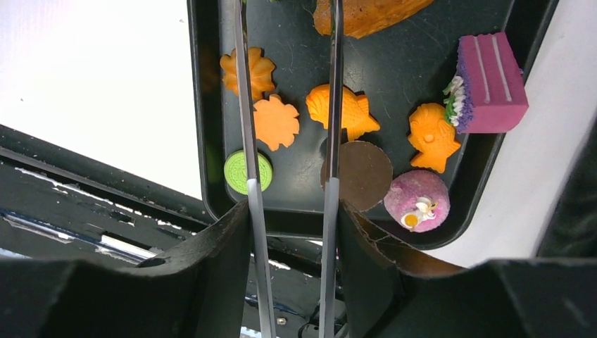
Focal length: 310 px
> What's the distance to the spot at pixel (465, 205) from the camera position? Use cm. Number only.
26.6
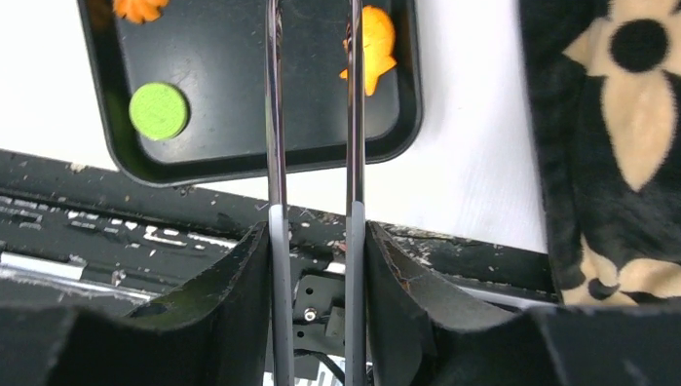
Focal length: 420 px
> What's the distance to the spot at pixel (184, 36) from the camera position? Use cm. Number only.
31.8
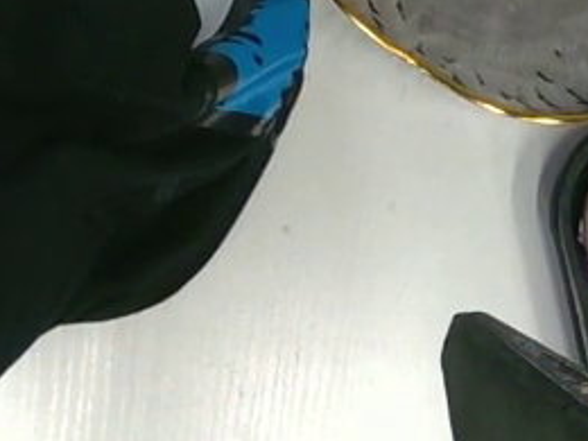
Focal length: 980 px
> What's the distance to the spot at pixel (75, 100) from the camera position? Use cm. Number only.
27.3
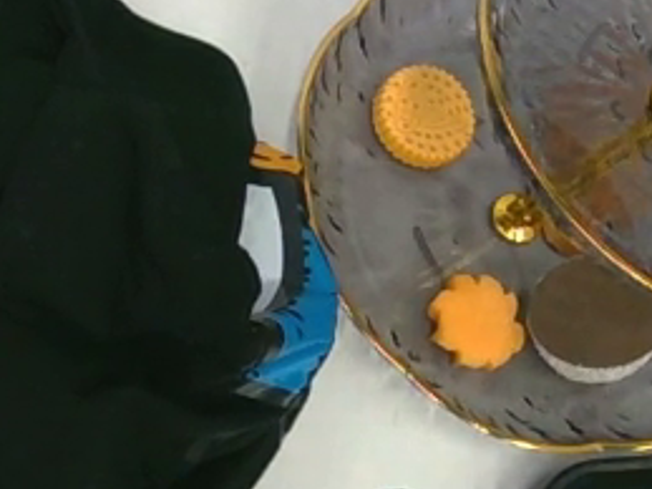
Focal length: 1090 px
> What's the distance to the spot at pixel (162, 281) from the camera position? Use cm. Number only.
36.6
